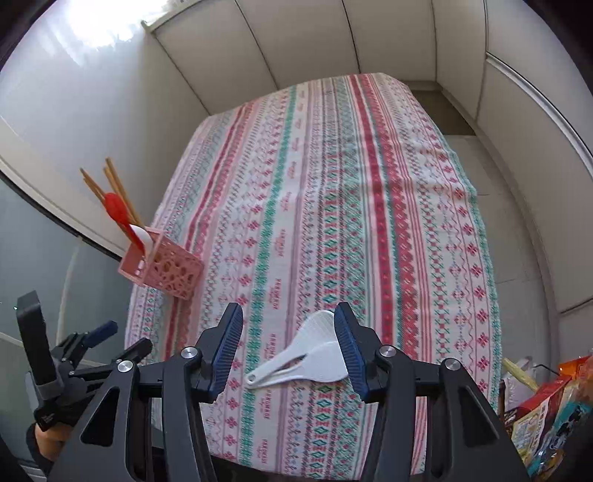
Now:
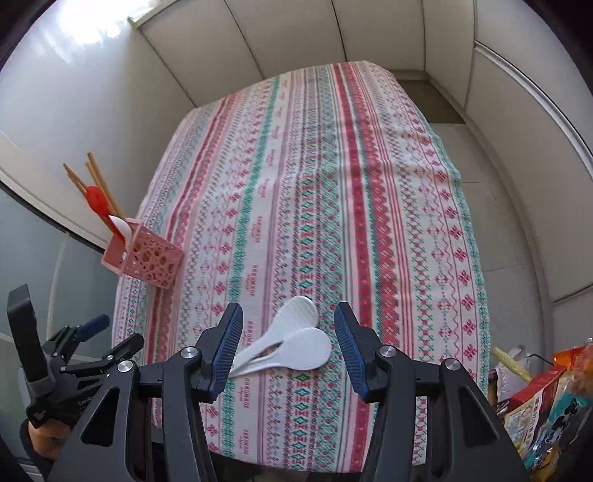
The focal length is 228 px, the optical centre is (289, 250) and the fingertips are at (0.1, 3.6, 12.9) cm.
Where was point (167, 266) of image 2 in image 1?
[187, 276]
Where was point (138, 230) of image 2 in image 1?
[160, 240]
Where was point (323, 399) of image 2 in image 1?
[344, 410]
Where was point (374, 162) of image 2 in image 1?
[395, 179]
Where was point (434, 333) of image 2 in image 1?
[450, 346]
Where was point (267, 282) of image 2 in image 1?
[291, 296]
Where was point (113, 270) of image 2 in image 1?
[131, 279]
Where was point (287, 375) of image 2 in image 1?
[310, 387]
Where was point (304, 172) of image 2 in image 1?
[327, 186]
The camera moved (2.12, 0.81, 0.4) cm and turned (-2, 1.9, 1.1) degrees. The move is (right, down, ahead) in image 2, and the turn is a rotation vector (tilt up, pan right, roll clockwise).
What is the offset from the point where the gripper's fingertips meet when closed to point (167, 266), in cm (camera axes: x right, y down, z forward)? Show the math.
In image 1: (187, 276)
Lens distortion: too large to triangulate
Depth ≈ 30.9 cm
Right of the camera ≈ -18.5 cm
Down from the camera ≈ 2.3 cm
From the fingertips = (right, down, depth) − fingertips = (-18.5, 2.3, 30.9) − (0.1, 3.6, 12.9) = (-18.6, -1.3, 18.0) cm
Between the fingers? no
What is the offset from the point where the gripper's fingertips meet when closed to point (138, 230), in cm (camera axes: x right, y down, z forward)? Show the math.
In image 1: (160, 240)
Lens distortion: too large to triangulate
Depth ≈ 24.7 cm
Right of the camera ≈ -19.5 cm
Down from the camera ≈ -2.6 cm
From the fingertips = (right, down, depth) − fingertips = (-19.5, -2.6, 24.7) − (0.1, 3.6, 12.9) = (-19.6, -6.2, 11.8) cm
Between the fingers? no
